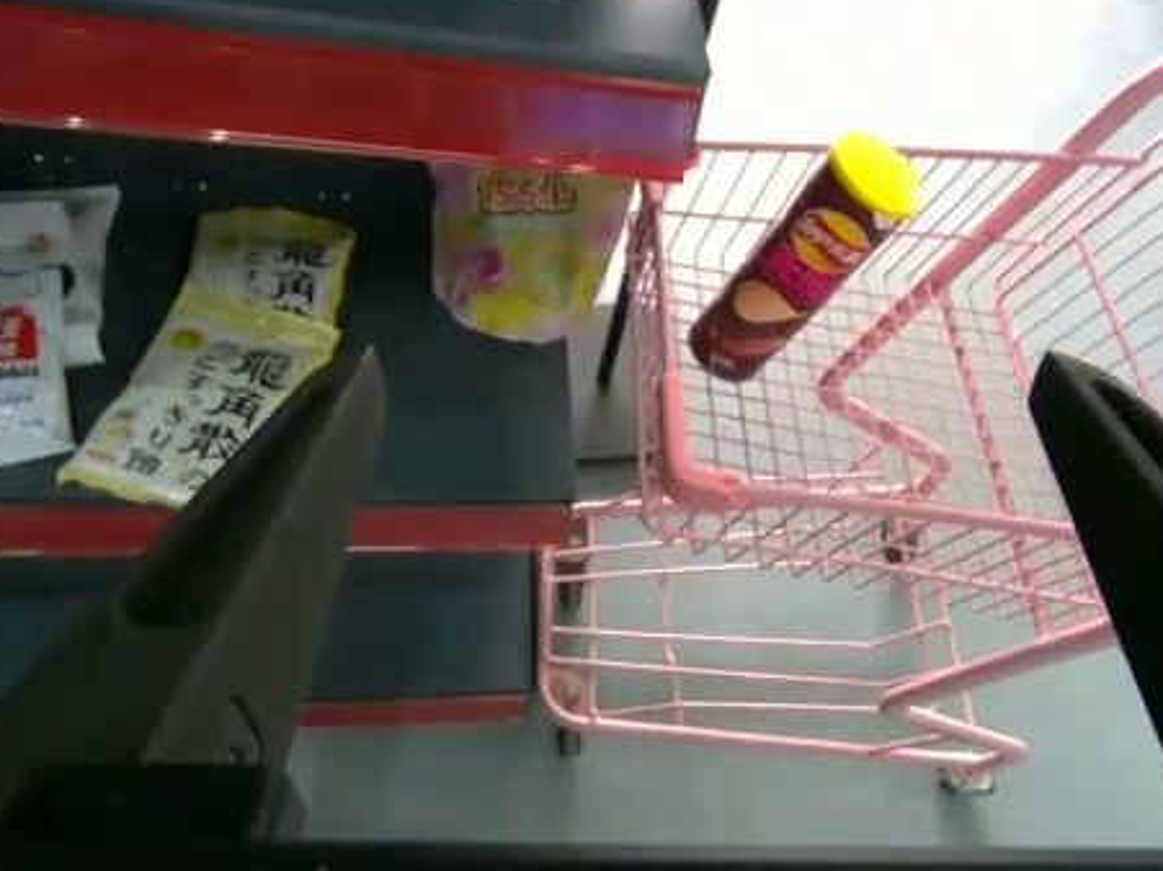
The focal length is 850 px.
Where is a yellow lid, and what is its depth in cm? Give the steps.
Location: (875, 176)
Edge pixels: (841, 139), (914, 211)
Apparent size = √((914 - 841)² + (211 - 139)²) = 103 px
Physical size ≈ 6.4 cm
Distance = focal length · physical size / apparent size = 850 · 6.4 / 103 = 52.8 cm
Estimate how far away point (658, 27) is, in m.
0.344
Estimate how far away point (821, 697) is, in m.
1.168
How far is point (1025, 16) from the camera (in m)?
2.427
